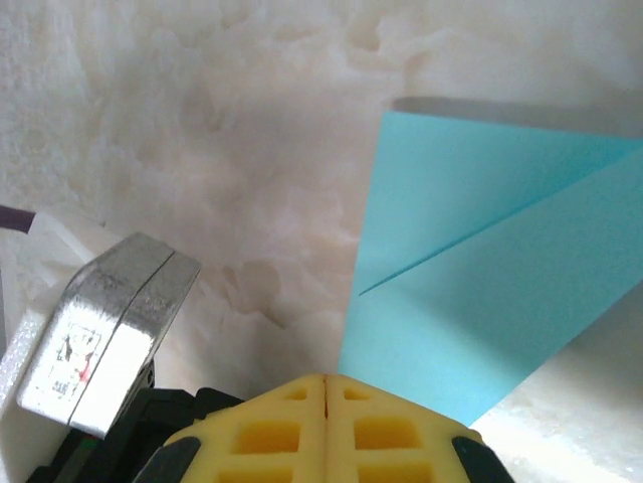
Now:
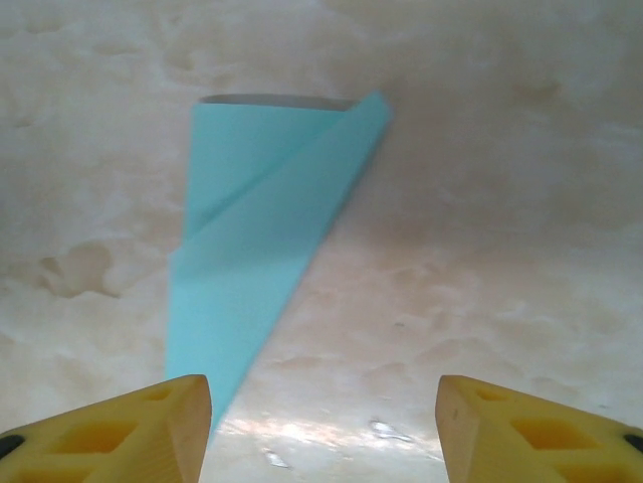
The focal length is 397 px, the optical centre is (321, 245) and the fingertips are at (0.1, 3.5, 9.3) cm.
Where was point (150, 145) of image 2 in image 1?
[323, 154]
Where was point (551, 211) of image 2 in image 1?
out of view
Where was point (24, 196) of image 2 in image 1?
[214, 203]
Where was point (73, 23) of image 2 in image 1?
[259, 9]
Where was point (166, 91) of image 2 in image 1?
[345, 80]
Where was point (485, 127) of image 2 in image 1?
out of view
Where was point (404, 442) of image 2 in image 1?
out of view
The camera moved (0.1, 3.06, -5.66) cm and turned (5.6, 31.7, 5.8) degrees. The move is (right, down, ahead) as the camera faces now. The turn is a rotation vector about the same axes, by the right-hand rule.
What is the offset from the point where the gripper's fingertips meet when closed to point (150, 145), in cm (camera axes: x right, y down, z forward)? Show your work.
Match in image 1: (323, 154)
Lens distortion: small
Without the rotation = (323, 154) rotated by (-5.6, -31.7, -5.8) degrees = (72, 196)
Shift in x = 72 - 150 = -78 px
Pixels from centre = 72 - 321 = -249 px
Depth = (focal length * move right - pixels from centre * move ahead) / shift = (397 * 0.1 - (-249) * (-5.66)) / (-78) = (39.7 - 1409.34) / (-78) = -1369.64 / (-78) = 17.6 cm
Right of the camera = (x - centre x) * depth / focal length = (150 - 321) * 17.6 / 397 = -7.6 cm
Down from the camera = (y - centre y) * depth / focal length = (145 - 245) * 17.6 / 397 = -4.4 cm
Offset = (right, down, depth) - fingertips = (-7.6, -4.4, 17.6) - (0.1, 3.5, 9.3) = (-7.7, -7.9, 8.3) cm
If I closed now, would that point be between the fingertips? no
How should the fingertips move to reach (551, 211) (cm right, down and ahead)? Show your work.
Match in image 1: out of view, so can't triangulate
Depth ≈ 15.7 cm
Right of the camera = (x - centre x) * depth / focal length = (551 - 321) * 15.7 / 397 = 9.1 cm
Down from the camera = (y - centre y) * depth / focal length = (211 - 245) * 15.7 / 397 = -1.3 cm
Offset = (right, down, depth) - fingertips = (9.1, -1.3, 15.7) - (0.1, 3.5, 9.3) = (9.0, -4.8, 6.4) cm
If I closed now, would that point be between the fingertips? no
